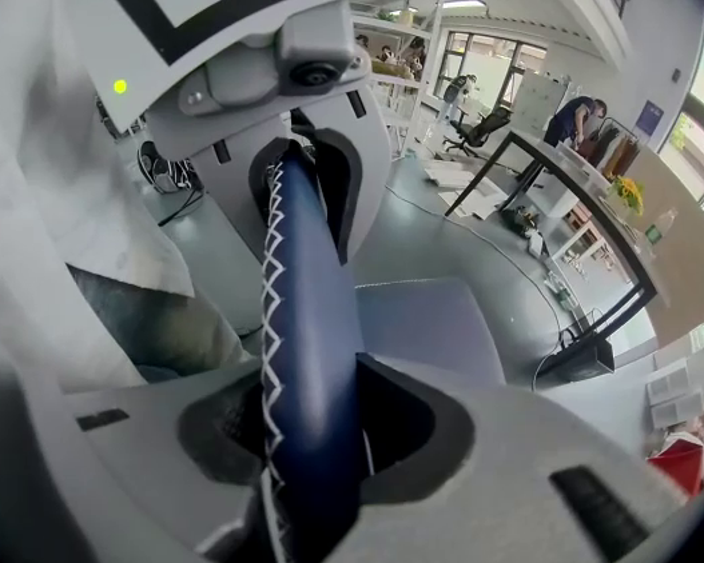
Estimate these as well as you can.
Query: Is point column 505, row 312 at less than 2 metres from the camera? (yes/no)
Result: yes
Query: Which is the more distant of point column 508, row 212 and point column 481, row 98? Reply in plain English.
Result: When point column 508, row 212 and point column 481, row 98 are compared by camera distance, the farther is point column 481, row 98.
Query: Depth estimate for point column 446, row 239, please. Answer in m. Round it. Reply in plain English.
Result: The camera is separated from point column 446, row 239 by 1.3 metres.
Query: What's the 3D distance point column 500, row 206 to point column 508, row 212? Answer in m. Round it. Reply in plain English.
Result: Between point column 500, row 206 and point column 508, row 212, the distance is 0.1 metres.
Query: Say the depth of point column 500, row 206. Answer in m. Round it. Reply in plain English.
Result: The camera is separated from point column 500, row 206 by 1.6 metres.
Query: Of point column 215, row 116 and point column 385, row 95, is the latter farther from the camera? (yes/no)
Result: yes
